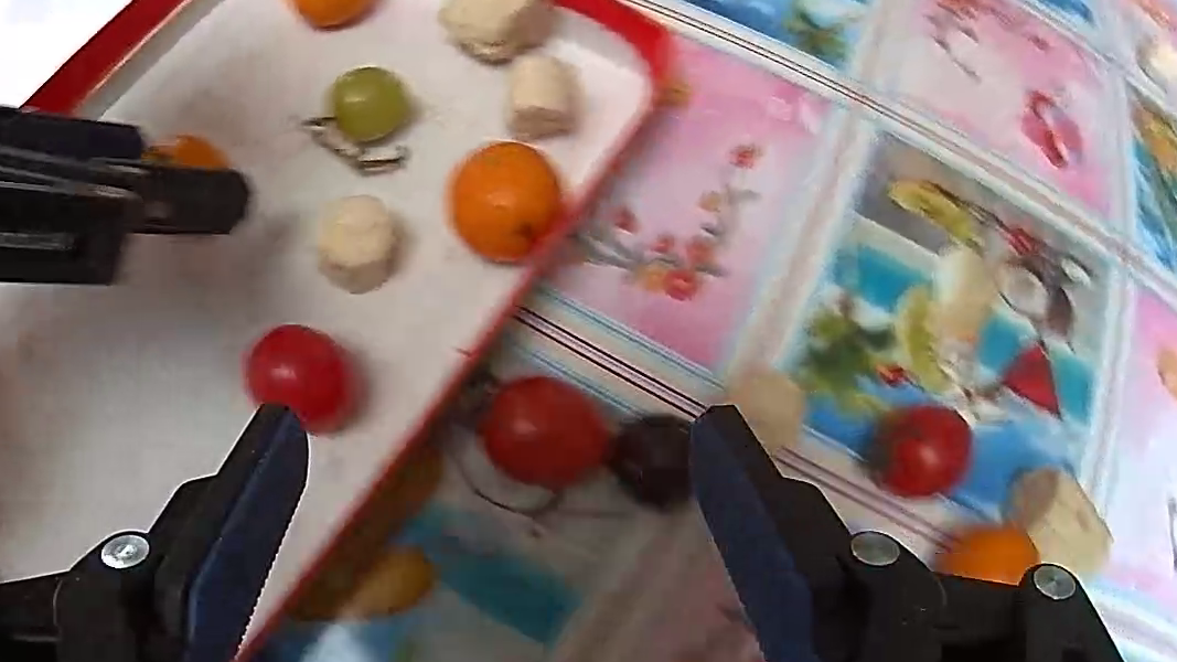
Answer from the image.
Q1. The green fruit at (x=368, y=102) is fixed in place; which horizontal direction should the red tomato at (x=546, y=435) be shifted to reach it?
A1. left

Q2. Is the green fruit at (x=368, y=102) over 13 mm wide?
A2. yes

Q3. quick one: does the big orange at (x=994, y=555) move right or left to get to the red tomato at (x=546, y=435)?
A3. left

Q4. Quick one: the red tomato at (x=546, y=435) wider than 60 mm?
A4. no

Q5. Camera-relative depth: does the big orange at (x=994, y=555) move closer or farther to get to the green fruit at (x=368, y=102)?
A5. farther

Q6. Relative to the photo, should the red tomato at (x=546, y=435) be pushed down or up so it arrives at the big orange at (x=994, y=555)?
A6. down

